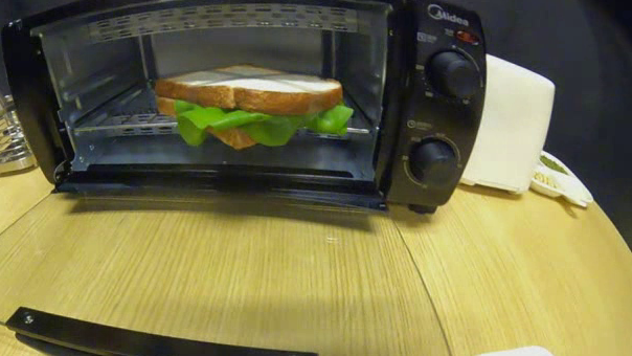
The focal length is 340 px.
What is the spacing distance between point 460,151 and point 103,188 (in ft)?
0.910

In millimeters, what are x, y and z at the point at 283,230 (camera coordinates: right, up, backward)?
(-24, -45, -253)

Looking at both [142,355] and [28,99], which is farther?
[28,99]

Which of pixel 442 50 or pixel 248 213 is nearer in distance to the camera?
pixel 442 50

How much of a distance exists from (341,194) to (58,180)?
230mm

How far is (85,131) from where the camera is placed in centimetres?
24.3

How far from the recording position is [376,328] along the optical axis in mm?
189

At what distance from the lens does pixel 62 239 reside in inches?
8.68

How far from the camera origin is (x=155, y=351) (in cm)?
10.5

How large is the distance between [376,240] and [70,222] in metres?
0.257

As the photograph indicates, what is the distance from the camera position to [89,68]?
24.0 centimetres

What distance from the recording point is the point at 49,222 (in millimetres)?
235

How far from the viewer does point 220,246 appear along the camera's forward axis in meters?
0.233

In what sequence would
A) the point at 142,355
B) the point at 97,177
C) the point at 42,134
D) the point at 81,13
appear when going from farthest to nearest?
1. the point at 97,177
2. the point at 42,134
3. the point at 81,13
4. the point at 142,355

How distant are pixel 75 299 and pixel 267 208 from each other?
166 millimetres

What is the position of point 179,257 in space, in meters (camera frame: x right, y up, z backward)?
(-0.095, -0.063, -0.220)

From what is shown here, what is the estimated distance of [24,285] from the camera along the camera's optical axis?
0.175 metres
